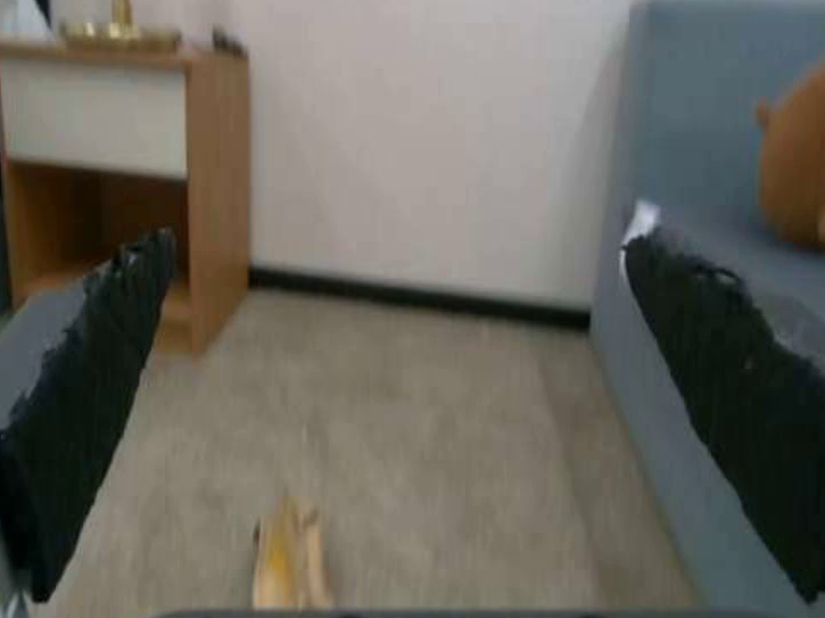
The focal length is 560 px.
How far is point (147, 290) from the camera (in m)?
0.111
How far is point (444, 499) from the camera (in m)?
0.815
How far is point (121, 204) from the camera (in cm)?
135.3
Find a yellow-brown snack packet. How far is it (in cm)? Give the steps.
Location: (289, 558)
Opposite edges: (256, 551), (324, 551)
Span in pixels = 324 - 256 = 68 px
Actual span: about 8.1 cm
Depth = focal length * actual span / span in pixels = 560 * 8.1 / 68 = 66.7 cm
